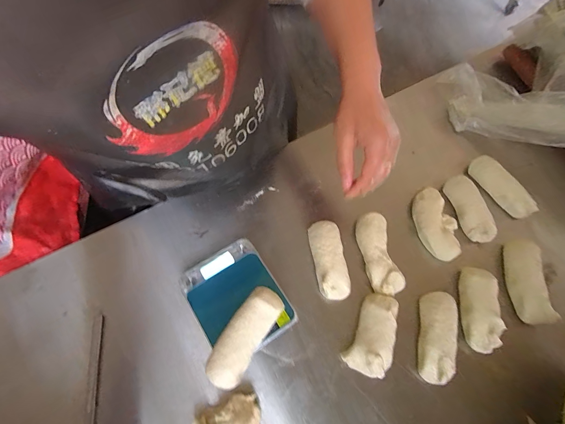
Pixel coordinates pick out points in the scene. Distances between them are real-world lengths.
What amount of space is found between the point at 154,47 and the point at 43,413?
41.6cm

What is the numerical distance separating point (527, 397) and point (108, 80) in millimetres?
532

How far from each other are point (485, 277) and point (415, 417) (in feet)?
0.724

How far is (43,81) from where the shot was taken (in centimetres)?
14.3

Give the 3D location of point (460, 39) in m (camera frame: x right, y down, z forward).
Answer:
(1.032, -0.999, 1.709)

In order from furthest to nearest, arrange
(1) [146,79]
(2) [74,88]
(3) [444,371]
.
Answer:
(3) [444,371]
(1) [146,79]
(2) [74,88]

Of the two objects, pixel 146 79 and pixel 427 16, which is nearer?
pixel 146 79

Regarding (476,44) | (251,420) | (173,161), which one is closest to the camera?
(173,161)

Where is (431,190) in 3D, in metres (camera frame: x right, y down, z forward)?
(0.226, -0.033, 0.447)

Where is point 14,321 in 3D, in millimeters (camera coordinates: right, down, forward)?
(-339, 138, 372)

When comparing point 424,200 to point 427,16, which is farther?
point 427,16

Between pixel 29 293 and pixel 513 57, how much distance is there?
91.5cm

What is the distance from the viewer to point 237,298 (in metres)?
0.363

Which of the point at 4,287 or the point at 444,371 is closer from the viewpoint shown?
the point at 444,371

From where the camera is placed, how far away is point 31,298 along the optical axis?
16.00 inches

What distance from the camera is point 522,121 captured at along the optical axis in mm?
480

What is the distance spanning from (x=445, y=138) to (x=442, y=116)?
4.2cm

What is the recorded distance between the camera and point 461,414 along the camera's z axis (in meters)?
0.394

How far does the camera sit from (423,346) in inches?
14.27

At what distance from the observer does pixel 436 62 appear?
156.2cm

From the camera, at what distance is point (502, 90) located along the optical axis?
494 mm

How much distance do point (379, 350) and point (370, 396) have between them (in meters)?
0.167

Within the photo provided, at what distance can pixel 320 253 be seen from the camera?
15.56 inches
